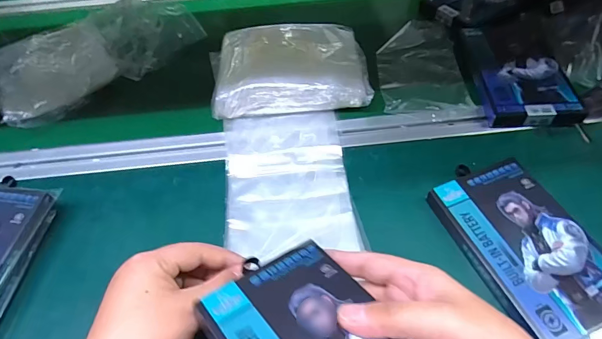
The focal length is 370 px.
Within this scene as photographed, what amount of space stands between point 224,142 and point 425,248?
0.230 meters

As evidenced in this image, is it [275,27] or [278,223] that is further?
[275,27]

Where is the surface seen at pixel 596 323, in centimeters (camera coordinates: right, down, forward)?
(21.4, 11.2, 27.2)

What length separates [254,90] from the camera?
404mm

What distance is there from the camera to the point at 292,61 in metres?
0.438

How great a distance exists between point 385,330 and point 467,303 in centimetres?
4.8

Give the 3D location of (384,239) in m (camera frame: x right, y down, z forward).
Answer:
(0.076, 0.063, 0.341)

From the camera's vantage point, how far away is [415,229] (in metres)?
0.347

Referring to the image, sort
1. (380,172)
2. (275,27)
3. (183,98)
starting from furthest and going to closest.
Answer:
(183,98) → (275,27) → (380,172)

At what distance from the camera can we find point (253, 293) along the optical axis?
9.25 inches

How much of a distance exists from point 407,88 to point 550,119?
6.01 inches

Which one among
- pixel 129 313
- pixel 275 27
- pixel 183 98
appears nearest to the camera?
pixel 129 313

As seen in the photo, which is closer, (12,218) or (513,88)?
(12,218)

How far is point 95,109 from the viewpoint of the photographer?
488 millimetres

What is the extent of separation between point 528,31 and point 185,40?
439mm

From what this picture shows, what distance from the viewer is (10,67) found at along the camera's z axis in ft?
1.469

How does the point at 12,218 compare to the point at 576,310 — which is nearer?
the point at 576,310

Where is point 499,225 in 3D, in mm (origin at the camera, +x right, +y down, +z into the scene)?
(170, 48, 322)

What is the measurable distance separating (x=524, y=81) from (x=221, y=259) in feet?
1.230

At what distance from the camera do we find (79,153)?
43.7 centimetres

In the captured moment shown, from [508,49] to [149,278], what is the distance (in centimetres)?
46.3

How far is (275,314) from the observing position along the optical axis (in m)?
0.225

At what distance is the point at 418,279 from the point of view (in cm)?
23.4
